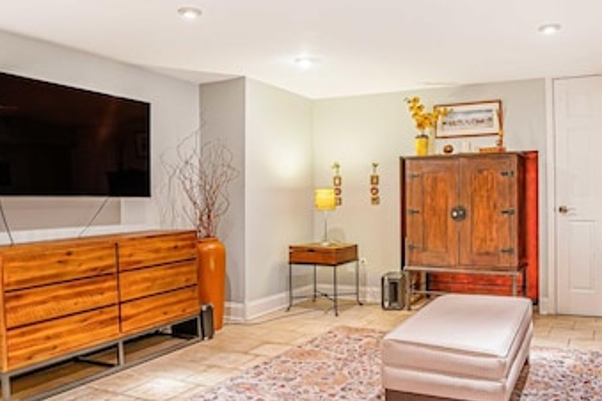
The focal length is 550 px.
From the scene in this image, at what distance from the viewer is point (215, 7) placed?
3337 millimetres

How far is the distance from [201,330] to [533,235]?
3282 millimetres

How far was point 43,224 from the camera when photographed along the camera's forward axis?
156 inches

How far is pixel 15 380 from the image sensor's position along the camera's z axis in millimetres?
3626

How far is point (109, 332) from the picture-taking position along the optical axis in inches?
145

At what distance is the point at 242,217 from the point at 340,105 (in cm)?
188

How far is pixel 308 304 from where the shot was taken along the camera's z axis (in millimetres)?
5815

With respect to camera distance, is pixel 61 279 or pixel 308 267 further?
pixel 308 267

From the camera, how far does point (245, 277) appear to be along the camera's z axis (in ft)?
16.8

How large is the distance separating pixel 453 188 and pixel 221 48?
2410mm

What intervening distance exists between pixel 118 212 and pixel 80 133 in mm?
827

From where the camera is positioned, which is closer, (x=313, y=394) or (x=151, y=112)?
(x=313, y=394)

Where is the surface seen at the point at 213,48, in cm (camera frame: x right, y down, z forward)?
(-65, -114, 420)

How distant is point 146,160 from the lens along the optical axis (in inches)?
180

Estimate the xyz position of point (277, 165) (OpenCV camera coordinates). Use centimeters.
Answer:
(-23, -35, 564)

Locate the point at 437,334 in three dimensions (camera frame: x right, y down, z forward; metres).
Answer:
(0.69, 0.68, 2.69)

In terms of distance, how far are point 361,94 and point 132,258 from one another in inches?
126

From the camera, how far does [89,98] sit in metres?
4.00

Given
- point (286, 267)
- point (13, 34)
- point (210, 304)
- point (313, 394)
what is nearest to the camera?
point (313, 394)

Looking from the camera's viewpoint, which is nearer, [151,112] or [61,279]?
[61,279]

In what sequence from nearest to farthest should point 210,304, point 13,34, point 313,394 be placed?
point 313,394 < point 13,34 < point 210,304

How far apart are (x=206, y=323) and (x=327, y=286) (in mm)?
1965

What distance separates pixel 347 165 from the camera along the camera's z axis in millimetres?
6110
